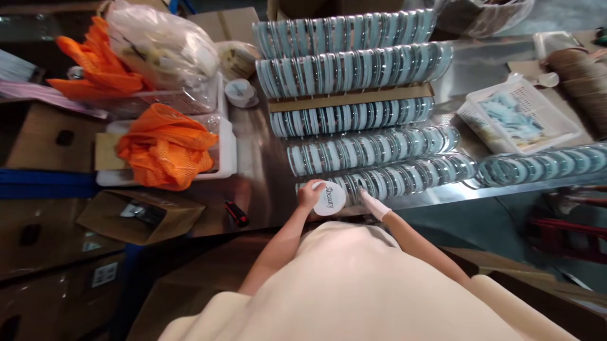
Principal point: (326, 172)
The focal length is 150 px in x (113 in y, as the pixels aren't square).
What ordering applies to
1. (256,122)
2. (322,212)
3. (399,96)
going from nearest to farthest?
(322,212), (399,96), (256,122)

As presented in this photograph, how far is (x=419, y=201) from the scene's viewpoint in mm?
648

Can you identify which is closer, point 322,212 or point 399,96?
point 322,212

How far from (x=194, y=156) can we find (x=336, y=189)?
1.702 feet

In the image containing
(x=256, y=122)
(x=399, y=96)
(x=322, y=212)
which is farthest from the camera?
(x=256, y=122)

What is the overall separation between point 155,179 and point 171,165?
70mm

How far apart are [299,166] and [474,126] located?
0.812 meters

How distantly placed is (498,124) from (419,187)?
0.476m

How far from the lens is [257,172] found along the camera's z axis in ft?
2.647

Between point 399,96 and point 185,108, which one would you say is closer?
point 185,108

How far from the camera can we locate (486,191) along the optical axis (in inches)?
25.53

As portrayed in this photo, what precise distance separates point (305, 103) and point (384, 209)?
1.899 ft

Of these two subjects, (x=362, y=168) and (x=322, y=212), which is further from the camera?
(x=362, y=168)

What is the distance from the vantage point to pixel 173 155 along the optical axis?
1.545ft

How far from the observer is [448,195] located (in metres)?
0.660

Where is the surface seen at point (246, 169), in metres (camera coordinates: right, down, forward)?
(-0.377, -0.016, 0.714)

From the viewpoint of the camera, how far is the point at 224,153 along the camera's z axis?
0.529 metres

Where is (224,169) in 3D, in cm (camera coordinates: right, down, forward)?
(-35.2, -1.1, 52.3)

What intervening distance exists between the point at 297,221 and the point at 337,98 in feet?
1.989

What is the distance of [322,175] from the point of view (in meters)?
0.705

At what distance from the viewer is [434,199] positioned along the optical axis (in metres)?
0.652

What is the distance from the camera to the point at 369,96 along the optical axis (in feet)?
1.946

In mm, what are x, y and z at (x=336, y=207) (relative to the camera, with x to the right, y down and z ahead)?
(36, 161, 516)
